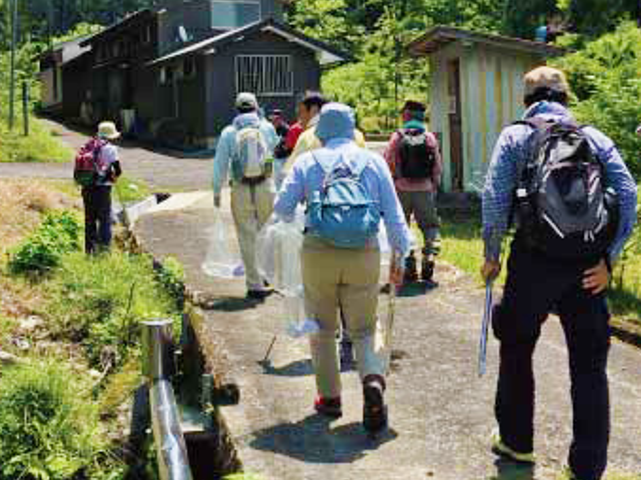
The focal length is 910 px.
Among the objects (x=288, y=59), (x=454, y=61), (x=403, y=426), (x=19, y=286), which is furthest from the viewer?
(x=288, y=59)

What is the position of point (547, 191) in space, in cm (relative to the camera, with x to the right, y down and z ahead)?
(101, -22, 407)

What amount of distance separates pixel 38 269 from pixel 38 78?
50250mm

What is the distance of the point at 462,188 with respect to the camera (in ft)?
45.8

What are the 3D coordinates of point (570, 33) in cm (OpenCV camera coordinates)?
(830, -690, 3038)

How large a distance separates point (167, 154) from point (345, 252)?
24855 mm

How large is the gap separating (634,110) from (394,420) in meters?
5.22

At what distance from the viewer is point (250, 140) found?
8061 millimetres

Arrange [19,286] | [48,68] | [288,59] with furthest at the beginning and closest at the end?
[48,68], [288,59], [19,286]

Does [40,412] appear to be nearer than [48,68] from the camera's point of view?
Yes

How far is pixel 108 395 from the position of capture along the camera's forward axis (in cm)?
706

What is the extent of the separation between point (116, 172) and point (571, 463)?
7.06 meters

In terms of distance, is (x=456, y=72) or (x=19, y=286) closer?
(x=19, y=286)

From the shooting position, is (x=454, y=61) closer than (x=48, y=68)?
Yes

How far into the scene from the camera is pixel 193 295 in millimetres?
8739

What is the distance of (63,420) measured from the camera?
221 inches

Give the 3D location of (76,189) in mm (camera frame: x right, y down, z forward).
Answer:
(-4615, -948, 16938)

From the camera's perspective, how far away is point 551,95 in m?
4.46

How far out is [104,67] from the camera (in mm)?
41929

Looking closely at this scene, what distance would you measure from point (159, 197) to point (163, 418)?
1309cm

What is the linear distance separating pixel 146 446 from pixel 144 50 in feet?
107

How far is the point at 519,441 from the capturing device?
460cm

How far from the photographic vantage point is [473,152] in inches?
525
